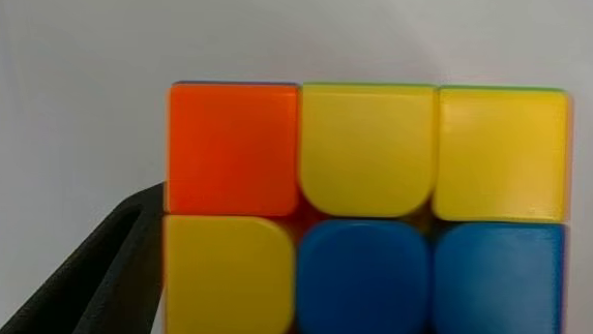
pixel (479, 47) camera range - 171 mm
pixel (474, 74) distance from viewpoint - 168 mm
pixel (302, 104) camera distance - 102 mm
